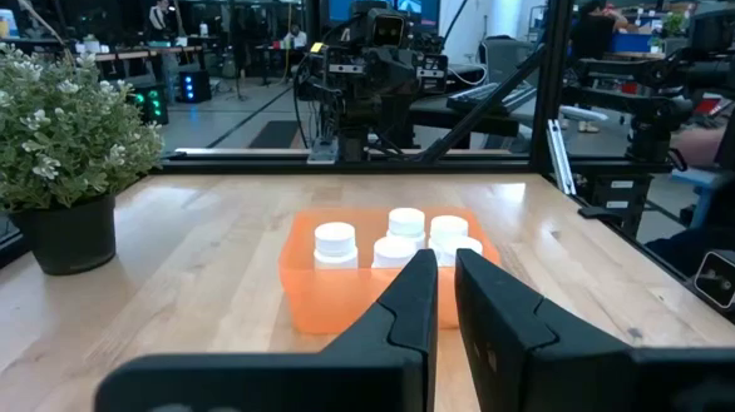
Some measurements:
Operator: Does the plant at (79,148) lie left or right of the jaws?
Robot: Left.
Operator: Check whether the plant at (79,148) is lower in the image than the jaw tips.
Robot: No.
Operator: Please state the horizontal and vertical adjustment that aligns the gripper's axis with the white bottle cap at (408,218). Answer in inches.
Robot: Left 0.3in, down 4.1in.
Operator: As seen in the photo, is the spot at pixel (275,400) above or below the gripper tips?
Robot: Below.
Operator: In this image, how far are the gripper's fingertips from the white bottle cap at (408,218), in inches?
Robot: Approximately 11.2in.
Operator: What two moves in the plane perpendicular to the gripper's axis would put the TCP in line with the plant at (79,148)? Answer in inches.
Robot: Left 11.6in, down 1.1in.
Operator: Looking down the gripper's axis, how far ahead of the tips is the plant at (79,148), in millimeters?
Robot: Approximately 244mm.
